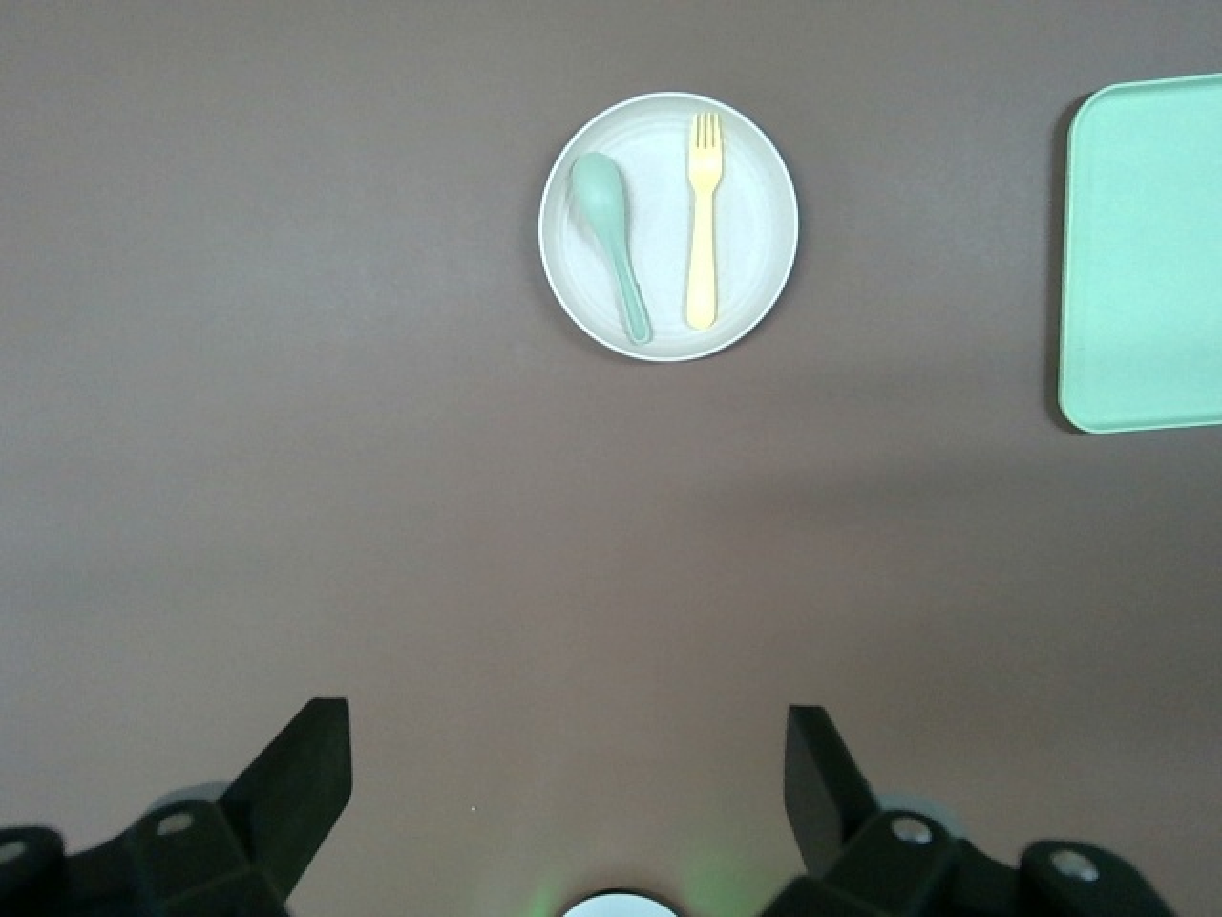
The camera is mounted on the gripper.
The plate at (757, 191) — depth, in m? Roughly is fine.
about 0.58 m

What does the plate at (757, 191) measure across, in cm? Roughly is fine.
about 20 cm

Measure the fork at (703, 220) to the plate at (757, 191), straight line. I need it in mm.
about 48 mm

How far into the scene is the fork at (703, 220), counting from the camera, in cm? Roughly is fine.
about 58 cm

